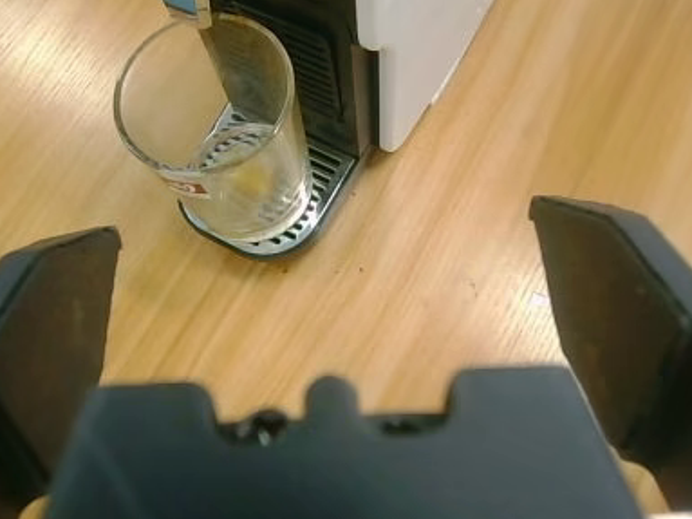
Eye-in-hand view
- Which of these is closer to the viewer: pixel [271, 51] or pixel [60, 273]?
1) pixel [60, 273]
2) pixel [271, 51]
- 1)
- what depth is pixel [526, 26] at
1) 0.21 m
2) 0.55 m
3) 0.34 m
- 3)
- How much farther into the scene does pixel [539, 24] lie than pixel [448, 6]?
1) 0.08 m
2) 0.04 m
- 1)
- the depth at pixel [425, 85]?
1) 0.29 m
2) 0.20 m
3) 0.13 m
4) 0.43 m
- 1)
- How long would a straight line from pixel [526, 26] to pixel [60, 273] be?
1) 0.50 m
2) 0.33 m
- 2)
- Has pixel [320, 122] got more than 0.47 m of space between it and the camera?
1) No
2) Yes
- 1)
